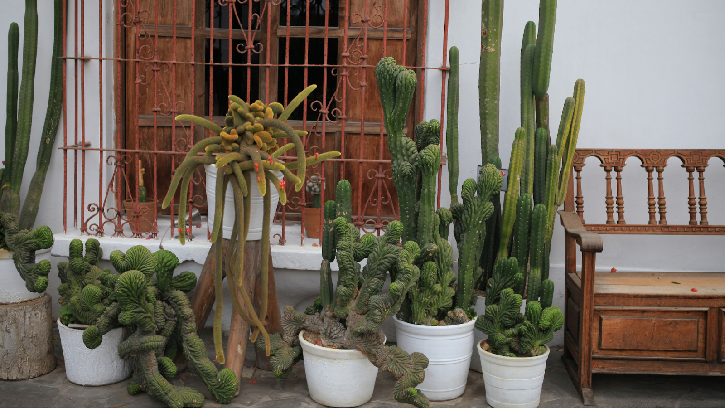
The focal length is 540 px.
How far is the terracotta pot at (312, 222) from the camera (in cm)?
360.5
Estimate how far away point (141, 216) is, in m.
3.535
